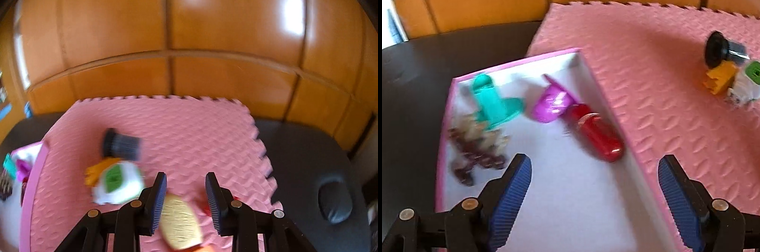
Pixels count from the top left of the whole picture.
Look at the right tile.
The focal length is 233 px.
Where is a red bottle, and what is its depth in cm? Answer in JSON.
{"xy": [599, 138], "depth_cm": 22.3}
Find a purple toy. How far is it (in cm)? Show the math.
Location: (551, 106)
Edge pixels: (534, 119), (562, 86)
Size in pixels = √((562 - 534)² + (119 - 86)²) = 43 px
True size ≈ 4.9 cm
Depth = focal length × true size / size in pixels = 233 × 4.9 / 43 = 26.6 cm
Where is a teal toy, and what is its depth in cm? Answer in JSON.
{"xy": [494, 104], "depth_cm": 24.2}
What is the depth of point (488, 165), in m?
0.186
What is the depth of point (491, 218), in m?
0.065
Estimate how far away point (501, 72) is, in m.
0.302
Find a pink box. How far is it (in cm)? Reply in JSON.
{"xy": [516, 66], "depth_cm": 30.6}
